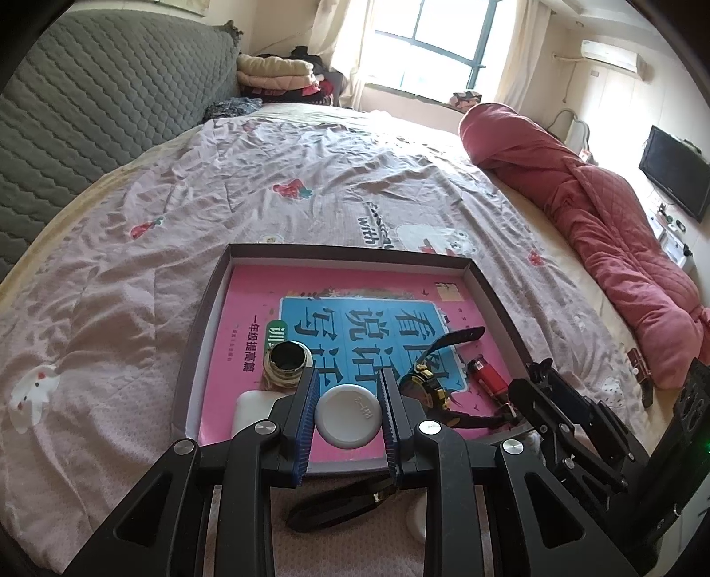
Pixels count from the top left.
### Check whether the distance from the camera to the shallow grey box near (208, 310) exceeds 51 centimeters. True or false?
false

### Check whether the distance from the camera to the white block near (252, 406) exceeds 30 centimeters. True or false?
false

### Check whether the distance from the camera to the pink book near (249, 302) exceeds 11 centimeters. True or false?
true

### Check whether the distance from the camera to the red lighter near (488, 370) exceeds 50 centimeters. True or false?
false

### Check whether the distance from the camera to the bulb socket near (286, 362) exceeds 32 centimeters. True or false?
false

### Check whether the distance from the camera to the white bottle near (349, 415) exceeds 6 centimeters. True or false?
true

